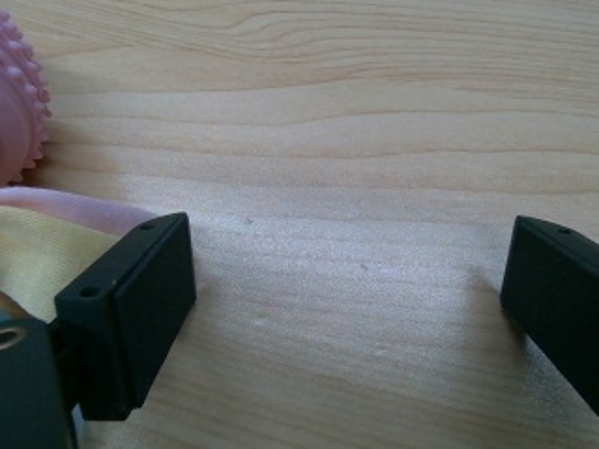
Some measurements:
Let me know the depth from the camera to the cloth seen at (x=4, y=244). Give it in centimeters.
Approx. 7.5 cm
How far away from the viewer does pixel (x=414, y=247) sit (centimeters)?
Approx. 10.5 cm
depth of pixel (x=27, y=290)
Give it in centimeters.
Approx. 8.0 cm
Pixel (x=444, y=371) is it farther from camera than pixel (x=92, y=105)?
No
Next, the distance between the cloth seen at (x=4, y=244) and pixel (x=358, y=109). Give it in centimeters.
Approx. 9.7 cm
